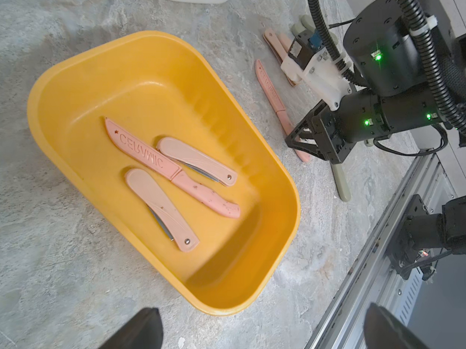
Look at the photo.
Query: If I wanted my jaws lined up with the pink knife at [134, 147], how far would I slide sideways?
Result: 133 millimeters to the left to line up with the pink knife at [134, 147].
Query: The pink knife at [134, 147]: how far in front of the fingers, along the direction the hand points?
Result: Around 176 millimeters forward.
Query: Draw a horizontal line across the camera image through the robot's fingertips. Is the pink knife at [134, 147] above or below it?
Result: In the camera image, the pink knife at [134, 147] is above the robot's fingertips.
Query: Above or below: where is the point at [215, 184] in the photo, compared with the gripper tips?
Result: In the photo, the point at [215, 184] is above the gripper tips.
